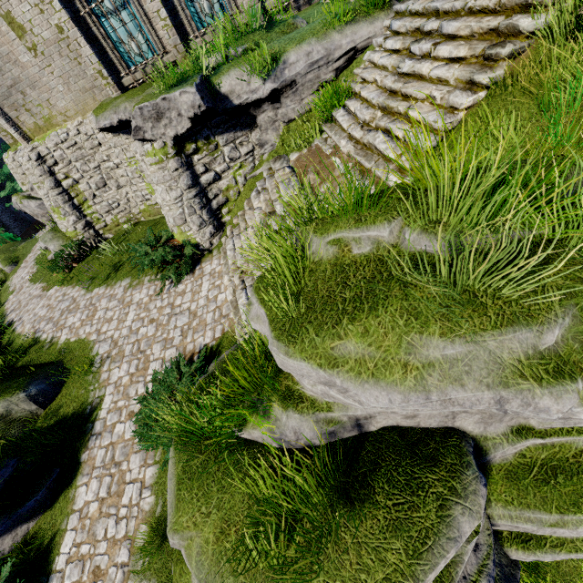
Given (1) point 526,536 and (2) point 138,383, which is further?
(2) point 138,383

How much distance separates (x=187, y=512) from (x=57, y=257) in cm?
1389

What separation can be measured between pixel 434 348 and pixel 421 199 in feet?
5.46

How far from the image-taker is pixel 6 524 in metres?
5.97

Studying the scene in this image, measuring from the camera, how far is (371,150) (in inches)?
240

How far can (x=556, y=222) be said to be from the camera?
2227mm

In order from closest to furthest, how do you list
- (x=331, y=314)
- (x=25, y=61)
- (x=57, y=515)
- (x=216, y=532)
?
(x=331, y=314) → (x=216, y=532) → (x=57, y=515) → (x=25, y=61)

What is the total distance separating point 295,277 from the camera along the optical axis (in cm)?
355

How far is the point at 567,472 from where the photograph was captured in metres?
2.80

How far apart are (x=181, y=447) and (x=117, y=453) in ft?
12.6

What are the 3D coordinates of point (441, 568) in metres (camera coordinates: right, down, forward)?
(1.24, 2.30, 2.42)

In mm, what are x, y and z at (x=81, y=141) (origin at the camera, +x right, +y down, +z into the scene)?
(-8790, -6273, 12203)

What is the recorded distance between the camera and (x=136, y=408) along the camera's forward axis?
712 centimetres

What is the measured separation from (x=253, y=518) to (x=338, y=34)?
9.82m

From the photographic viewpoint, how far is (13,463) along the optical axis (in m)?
6.78

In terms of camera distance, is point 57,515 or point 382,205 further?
point 57,515

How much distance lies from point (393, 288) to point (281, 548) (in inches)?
103

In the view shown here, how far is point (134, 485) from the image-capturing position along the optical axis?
598 cm

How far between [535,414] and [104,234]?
17063mm

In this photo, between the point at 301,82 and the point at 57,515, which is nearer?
the point at 57,515

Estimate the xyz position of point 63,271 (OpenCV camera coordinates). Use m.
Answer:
(-10.13, -0.87, 12.95)

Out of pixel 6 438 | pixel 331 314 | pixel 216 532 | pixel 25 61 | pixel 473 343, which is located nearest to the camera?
pixel 473 343

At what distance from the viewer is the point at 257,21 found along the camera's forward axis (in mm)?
8422
